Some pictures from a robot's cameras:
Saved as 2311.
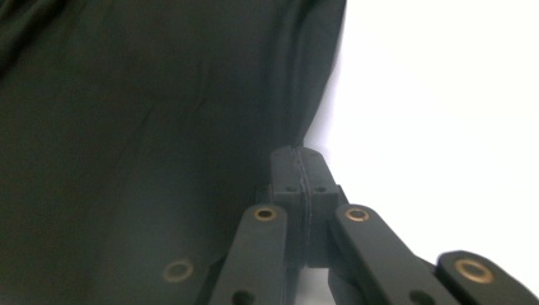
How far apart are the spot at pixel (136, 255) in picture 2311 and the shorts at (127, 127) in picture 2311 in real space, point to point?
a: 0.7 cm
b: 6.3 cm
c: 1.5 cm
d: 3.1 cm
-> b
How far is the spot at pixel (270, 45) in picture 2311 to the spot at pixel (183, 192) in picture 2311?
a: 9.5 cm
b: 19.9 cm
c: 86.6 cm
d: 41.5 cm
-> a
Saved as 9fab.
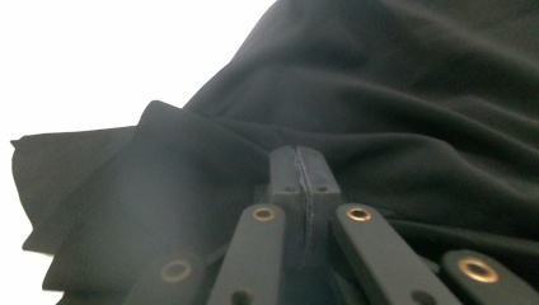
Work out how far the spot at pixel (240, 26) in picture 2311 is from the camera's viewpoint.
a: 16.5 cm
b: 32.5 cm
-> a
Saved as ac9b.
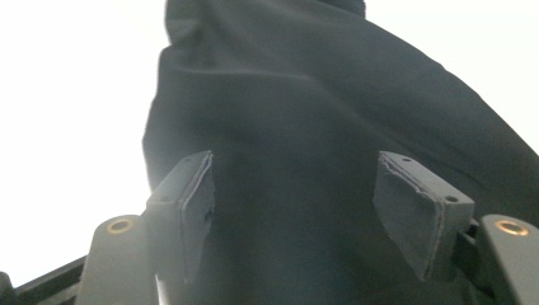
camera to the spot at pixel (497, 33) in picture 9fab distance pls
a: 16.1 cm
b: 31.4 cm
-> a
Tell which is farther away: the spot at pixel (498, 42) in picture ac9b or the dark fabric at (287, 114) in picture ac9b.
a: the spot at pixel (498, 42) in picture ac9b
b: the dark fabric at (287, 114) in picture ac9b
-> a
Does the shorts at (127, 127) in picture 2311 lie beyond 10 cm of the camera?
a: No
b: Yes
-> b
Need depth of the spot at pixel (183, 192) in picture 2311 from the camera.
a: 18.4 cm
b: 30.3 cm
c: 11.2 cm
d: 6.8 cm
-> c
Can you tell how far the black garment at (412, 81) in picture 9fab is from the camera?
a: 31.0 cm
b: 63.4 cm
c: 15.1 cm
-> c
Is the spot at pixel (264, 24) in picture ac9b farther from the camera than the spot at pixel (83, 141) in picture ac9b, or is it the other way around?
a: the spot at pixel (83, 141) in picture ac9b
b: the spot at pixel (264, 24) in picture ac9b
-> b
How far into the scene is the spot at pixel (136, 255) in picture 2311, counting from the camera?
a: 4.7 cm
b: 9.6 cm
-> b
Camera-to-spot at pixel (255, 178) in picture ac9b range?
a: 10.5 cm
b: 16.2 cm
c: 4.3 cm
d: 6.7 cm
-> b
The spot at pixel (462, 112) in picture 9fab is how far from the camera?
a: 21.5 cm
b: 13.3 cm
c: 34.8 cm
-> b
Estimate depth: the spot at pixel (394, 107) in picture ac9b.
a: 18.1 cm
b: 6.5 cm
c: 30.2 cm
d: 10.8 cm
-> a
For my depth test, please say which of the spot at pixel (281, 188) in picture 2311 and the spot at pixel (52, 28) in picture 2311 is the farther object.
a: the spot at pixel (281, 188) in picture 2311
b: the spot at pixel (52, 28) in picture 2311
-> b
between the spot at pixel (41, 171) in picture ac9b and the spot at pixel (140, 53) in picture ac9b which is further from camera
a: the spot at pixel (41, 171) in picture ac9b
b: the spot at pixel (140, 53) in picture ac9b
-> b
